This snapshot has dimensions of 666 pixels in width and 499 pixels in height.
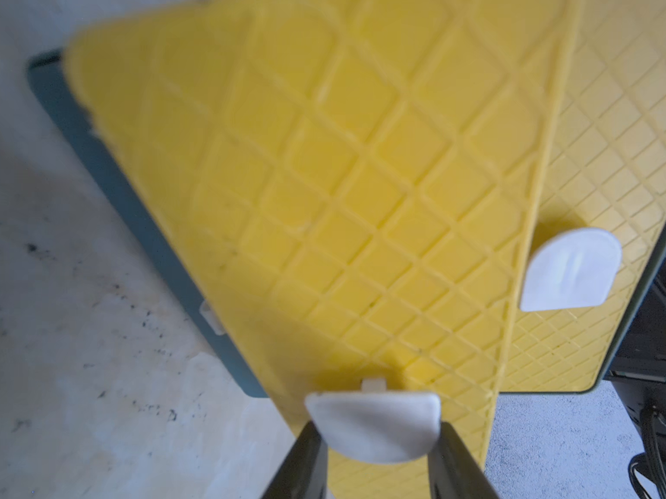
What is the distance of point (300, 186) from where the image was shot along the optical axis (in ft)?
0.170

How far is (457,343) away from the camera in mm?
66

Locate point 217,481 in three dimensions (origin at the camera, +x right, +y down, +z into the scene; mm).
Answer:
(-68, 131, 179)

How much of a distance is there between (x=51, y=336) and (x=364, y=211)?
125 millimetres

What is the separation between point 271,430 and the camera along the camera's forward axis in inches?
9.54

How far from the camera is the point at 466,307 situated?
0.060m

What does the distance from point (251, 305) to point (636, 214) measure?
0.139m

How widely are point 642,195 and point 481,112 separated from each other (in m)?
0.104

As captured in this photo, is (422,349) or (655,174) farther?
(655,174)

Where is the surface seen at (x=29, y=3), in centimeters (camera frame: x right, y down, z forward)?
(-10.4, -8.0, 12.1)

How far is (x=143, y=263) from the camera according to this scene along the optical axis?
5.90 inches

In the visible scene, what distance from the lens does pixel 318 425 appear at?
8.0 cm

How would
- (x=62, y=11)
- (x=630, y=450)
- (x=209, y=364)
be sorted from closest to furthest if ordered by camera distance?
(x=62, y=11), (x=209, y=364), (x=630, y=450)

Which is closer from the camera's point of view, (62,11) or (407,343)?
(407,343)

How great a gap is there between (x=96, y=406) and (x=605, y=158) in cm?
20.8

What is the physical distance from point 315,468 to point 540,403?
2.205 ft

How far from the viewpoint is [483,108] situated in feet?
0.138

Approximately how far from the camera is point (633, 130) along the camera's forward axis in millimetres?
85

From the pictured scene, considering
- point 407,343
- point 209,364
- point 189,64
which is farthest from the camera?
point 209,364

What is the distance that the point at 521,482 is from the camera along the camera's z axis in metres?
0.476

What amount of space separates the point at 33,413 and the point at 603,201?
21.0 centimetres

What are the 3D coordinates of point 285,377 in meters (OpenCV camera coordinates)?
(-0.012, 0.033, 0.081)

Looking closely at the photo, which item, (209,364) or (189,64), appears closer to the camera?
(189,64)
